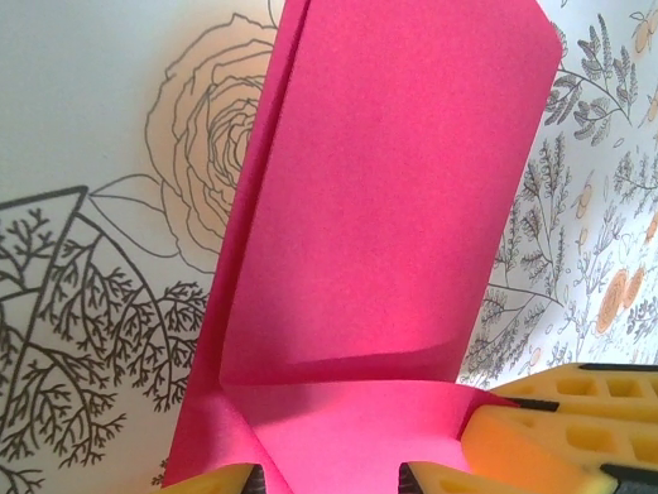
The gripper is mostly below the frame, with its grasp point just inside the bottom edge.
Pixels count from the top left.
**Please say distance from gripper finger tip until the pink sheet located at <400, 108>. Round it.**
3 in

